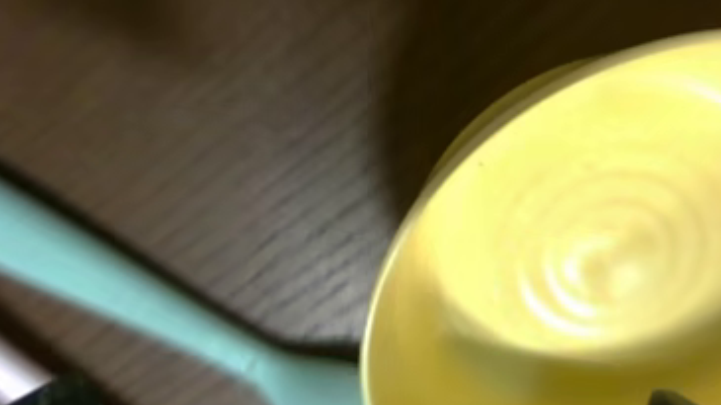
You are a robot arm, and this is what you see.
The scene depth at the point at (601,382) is 15.7cm.
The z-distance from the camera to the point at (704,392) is 15.2cm.
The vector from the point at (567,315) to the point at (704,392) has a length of 3.7cm.
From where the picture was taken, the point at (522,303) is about 15.5cm away.
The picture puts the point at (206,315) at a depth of 16.4cm.
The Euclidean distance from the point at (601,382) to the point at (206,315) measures 10.0cm.
